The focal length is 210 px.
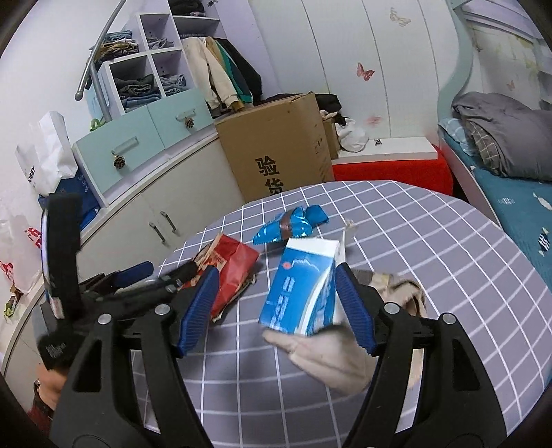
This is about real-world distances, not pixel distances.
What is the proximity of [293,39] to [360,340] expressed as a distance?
1.614 meters

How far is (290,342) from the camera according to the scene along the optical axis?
153 millimetres

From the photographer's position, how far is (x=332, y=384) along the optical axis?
118 mm

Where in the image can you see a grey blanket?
[500, 137]

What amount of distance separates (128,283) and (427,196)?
0.410 metres

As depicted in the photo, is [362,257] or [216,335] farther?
[362,257]

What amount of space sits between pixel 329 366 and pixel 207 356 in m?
0.126

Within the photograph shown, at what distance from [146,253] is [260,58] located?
4.583ft

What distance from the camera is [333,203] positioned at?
0.329 metres

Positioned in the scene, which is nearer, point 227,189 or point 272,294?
point 272,294

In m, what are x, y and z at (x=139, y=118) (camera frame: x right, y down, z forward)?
(-0.591, -0.406, 0.708)

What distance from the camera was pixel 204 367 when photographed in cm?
16.2

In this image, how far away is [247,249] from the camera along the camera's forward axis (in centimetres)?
24.6

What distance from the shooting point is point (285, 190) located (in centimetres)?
105.0

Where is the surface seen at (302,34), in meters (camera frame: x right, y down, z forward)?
(0.172, -1.207, 1.057)

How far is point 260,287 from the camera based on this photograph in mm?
237

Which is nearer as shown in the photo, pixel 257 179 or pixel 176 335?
pixel 176 335

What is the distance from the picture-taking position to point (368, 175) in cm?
116.3
